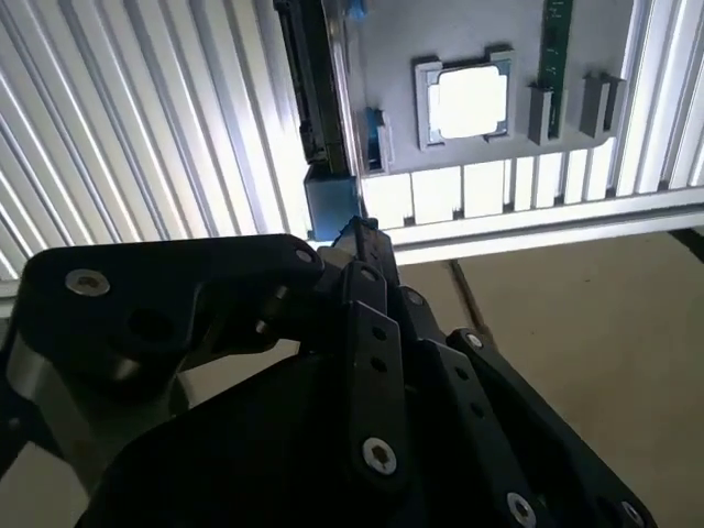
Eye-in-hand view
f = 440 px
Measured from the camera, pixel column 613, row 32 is 27.2cm away.
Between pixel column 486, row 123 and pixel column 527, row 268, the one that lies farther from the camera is pixel column 527, row 268.
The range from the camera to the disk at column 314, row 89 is 15.1cm.
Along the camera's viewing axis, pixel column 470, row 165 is 32.5cm out.
